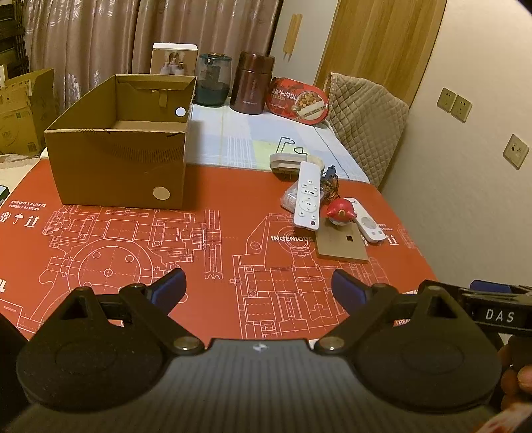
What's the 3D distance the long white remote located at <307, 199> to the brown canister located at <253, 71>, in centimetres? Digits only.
48.4
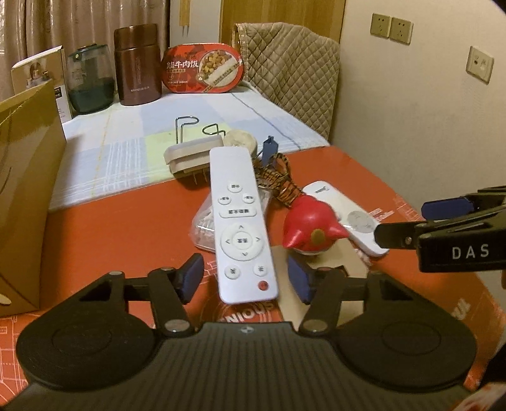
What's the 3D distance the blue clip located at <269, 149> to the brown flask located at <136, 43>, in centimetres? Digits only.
40.2
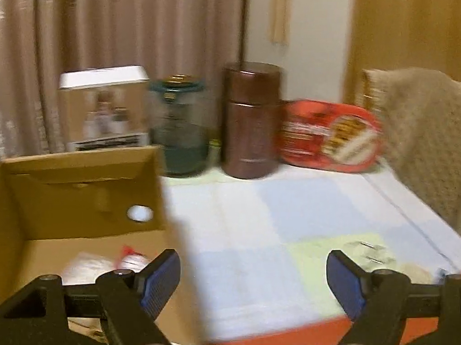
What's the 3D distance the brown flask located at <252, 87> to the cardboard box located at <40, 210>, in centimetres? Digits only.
37.6
